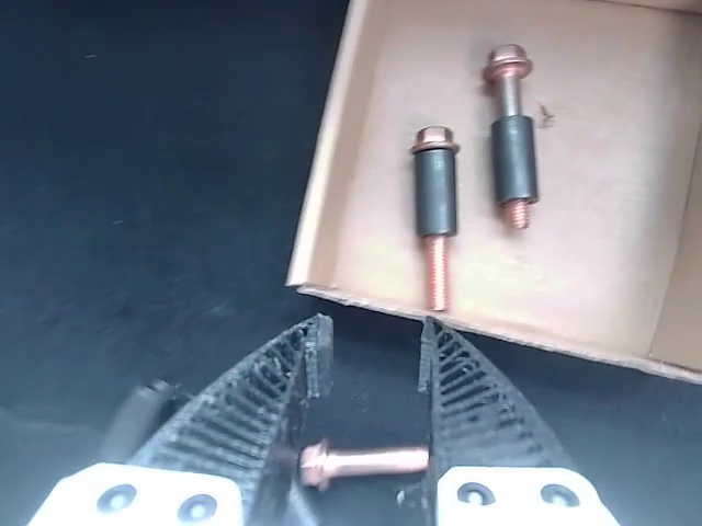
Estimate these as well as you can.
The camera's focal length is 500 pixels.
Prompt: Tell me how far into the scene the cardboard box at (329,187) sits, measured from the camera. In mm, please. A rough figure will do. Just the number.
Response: 190

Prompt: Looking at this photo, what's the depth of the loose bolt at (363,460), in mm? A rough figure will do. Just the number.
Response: 206

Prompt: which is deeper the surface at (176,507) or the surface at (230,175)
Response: surface at (230,175)

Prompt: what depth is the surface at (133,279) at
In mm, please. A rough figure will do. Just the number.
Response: 249

